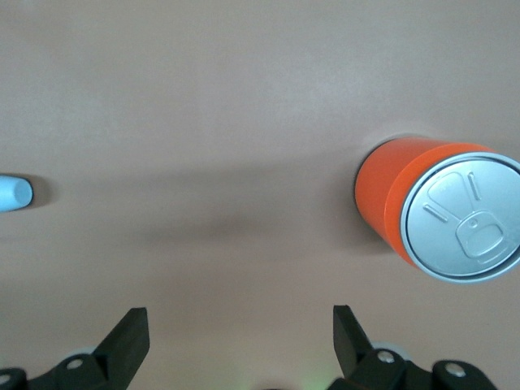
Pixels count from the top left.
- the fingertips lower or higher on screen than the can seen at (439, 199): Lower
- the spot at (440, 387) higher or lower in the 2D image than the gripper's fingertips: Lower
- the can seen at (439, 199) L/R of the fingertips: Right
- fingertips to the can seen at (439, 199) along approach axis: 0.207 m
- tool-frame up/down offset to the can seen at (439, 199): Up 0.032 m
